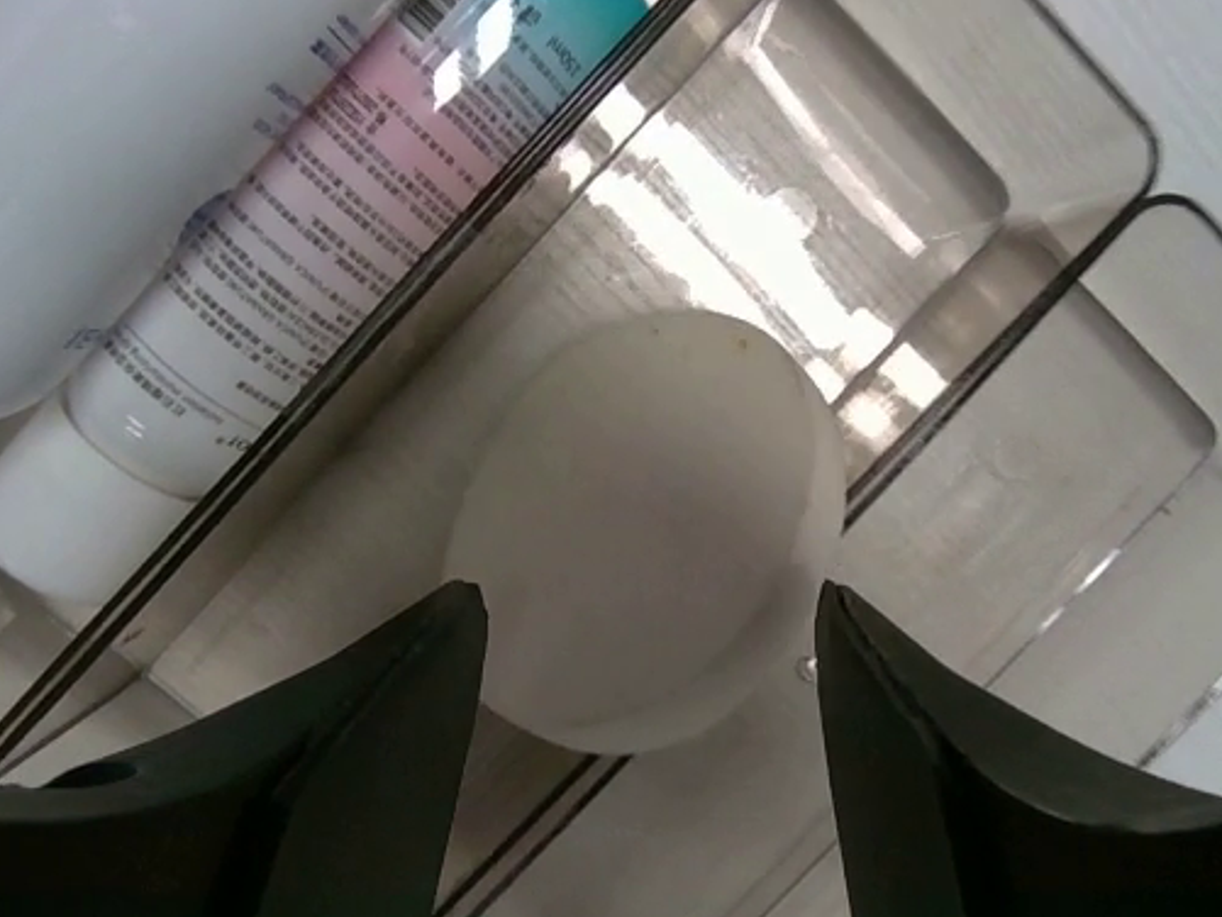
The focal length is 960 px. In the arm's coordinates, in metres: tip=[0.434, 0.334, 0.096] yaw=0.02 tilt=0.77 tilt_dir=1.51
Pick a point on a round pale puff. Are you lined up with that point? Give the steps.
Round pale puff: pixel (647, 535)
Spot straight below the gripper: (644, 584)
Offset right in the picture ≈ 0.001 m
Offset up in the picture ≈ 0.007 m
Picture right, in the arm's axes = (cos(yaw), sin(yaw)) = (cos(0.02), sin(0.02)) = (1.000, 0.020)
Picture up, in the arm's axes = (-sin(yaw), cos(yaw)) = (-0.020, 1.000)
Move = offset right × picture right + offset up × picture up = 0.001 × (1.000, 0.020) + 0.007 × (-0.020, 1.000) = (0.001, 0.007) m
New position = tip + move = (0.434, 0.334) + (0.001, 0.007) = (0.435, 0.341) m
Distance to move = √(0.001² + 0.007²) = 0.007 m
Lined up (within 0.02 m)? 0.007 < 0.02, so yes
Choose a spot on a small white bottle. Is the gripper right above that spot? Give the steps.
Small white bottle: pixel (128, 47)
Spot straight below the gripper: (644, 584)
Offset right in the picture ≈ -0.074 m
Offset up in the picture ≈ 0.081 m
Picture right, in the arm's axes = (cos(yaw), sin(yaw)) = (cos(0.02), sin(0.02)) = (1.000, 0.020)
Picture up, in the arm's axes = (-sin(yaw), cos(yaw)) = (-0.020, 1.000)
Move = offset right × picture right + offset up × picture up = -0.074 × (1.000, 0.020) + 0.081 × (-0.020, 1.000) = (-0.076, 0.080) m
New position = tip + move = (0.434, 0.334) + (-0.076, 0.080) = (0.358, 0.414) m
Distance to move = √((-0.076)² + 0.080²) = 0.110 m
Lined up (within 0.02 m)? 0.110 ≥ 0.02, so no
